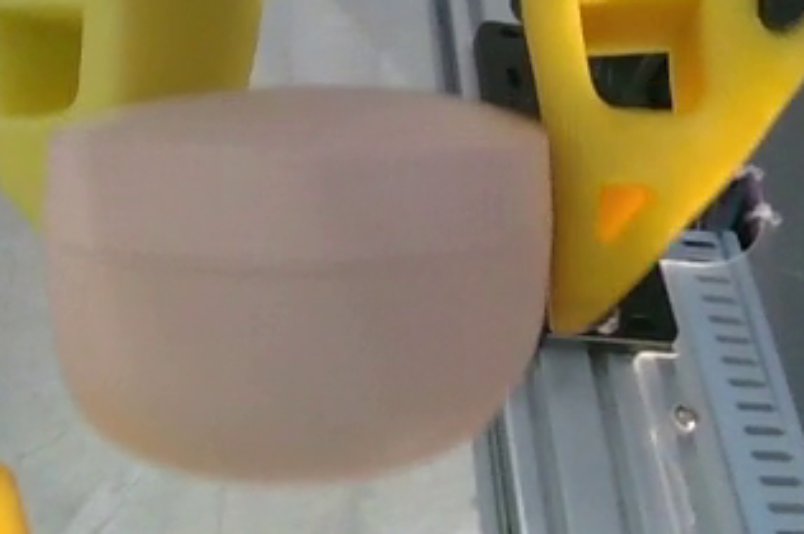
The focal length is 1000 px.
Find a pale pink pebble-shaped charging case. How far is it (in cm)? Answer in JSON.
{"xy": [298, 278], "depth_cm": 6.4}
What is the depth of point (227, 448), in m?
0.07
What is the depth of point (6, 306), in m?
0.37
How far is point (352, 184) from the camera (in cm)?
6.5
